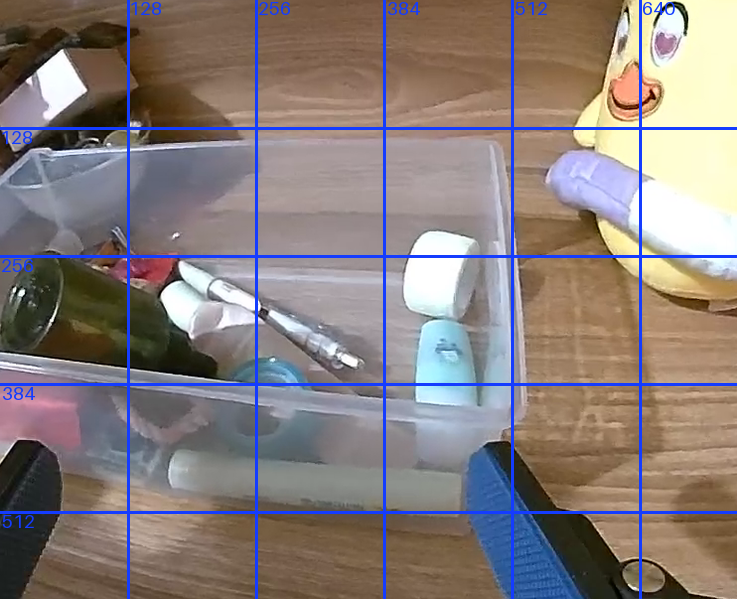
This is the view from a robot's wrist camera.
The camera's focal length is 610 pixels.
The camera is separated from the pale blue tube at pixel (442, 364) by 10 in.
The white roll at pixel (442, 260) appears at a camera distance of 11 in.
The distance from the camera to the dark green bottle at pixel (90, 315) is 8 in.
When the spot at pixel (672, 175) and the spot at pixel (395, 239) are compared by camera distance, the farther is the spot at pixel (395, 239).
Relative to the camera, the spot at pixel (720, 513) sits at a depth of 8 in.
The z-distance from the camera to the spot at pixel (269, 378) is 9 in.
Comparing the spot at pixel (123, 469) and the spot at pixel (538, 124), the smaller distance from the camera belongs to the spot at pixel (123, 469).
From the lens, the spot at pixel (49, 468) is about 4 in away.
